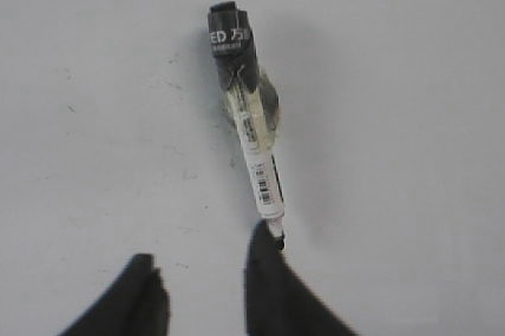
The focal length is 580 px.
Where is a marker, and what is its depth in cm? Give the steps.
Pixel: (251, 103)
Endpoints: (220, 3), (284, 206)
Size in pixels = √((284 - 220)² + (206 - 3)²) = 213 px
True size ≈ 11.0 cm
Distance = focal length × true size / size in pixels = 580 × 11.0 / 213 = 30.0 cm
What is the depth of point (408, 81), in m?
0.303
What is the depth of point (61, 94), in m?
0.309
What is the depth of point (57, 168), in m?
0.323
